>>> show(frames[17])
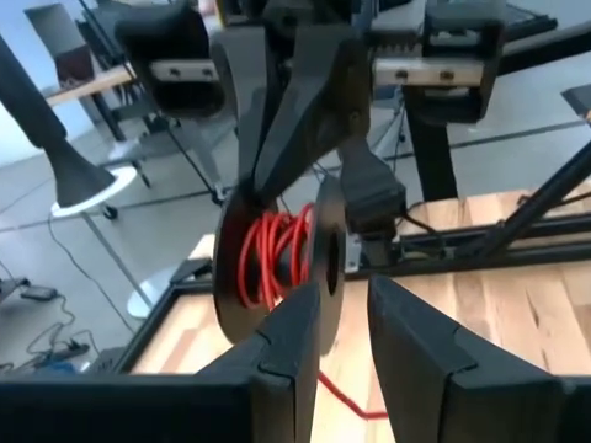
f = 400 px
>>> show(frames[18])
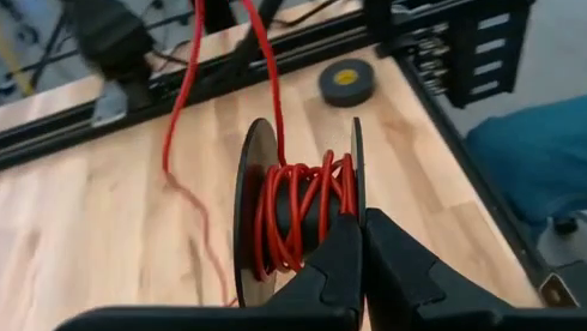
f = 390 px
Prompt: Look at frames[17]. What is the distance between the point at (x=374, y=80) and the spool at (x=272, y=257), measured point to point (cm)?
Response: 10.5 cm

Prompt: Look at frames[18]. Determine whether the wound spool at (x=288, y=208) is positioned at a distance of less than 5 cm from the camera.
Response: no

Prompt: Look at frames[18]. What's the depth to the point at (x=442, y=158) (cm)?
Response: 41.1 cm

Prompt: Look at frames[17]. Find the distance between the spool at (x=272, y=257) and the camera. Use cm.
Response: 13.3 cm

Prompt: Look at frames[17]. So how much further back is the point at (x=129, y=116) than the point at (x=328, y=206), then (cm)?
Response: 323.4 cm

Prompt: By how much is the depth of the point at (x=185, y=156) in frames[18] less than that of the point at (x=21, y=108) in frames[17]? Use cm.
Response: 103.6 cm

